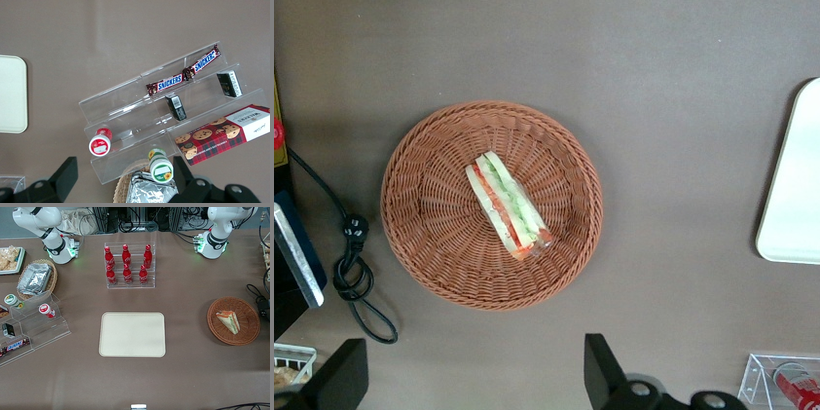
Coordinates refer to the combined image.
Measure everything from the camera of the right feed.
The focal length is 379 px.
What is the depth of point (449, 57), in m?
0.490
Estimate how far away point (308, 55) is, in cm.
49.3
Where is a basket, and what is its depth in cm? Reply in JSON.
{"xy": [425, 247], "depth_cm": 54.7}
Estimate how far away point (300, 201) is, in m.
0.553
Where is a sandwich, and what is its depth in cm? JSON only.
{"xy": [508, 207], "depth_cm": 45.2}
